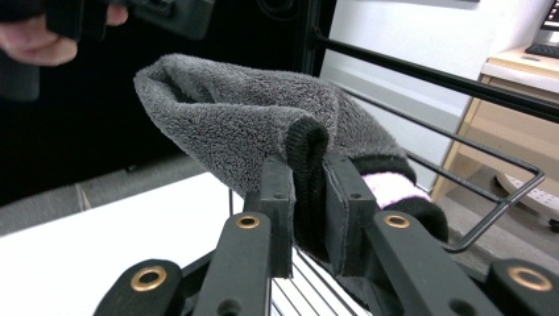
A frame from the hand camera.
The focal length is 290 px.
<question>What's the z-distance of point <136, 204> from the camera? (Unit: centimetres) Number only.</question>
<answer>49.3</answer>
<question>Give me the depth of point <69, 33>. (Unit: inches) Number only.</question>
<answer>6.6</answer>
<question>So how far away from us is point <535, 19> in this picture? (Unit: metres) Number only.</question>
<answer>1.184</answer>
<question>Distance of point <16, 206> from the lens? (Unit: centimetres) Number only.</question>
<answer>124.8</answer>
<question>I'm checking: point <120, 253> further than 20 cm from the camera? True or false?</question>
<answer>True.</answer>
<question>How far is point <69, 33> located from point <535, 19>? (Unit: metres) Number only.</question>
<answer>1.643</answer>
